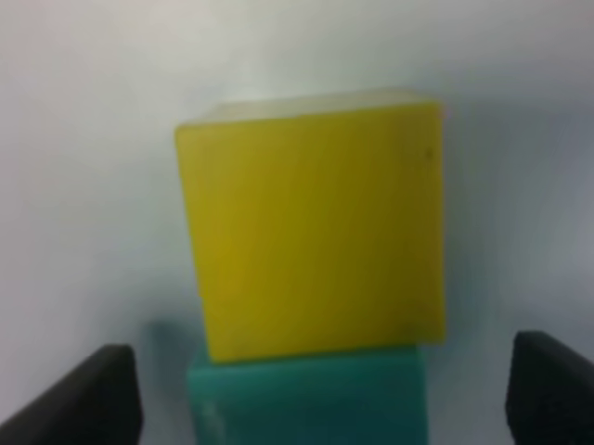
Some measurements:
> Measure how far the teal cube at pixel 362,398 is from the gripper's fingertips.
roughly 21 millimetres
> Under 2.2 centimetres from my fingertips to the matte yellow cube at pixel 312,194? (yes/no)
no
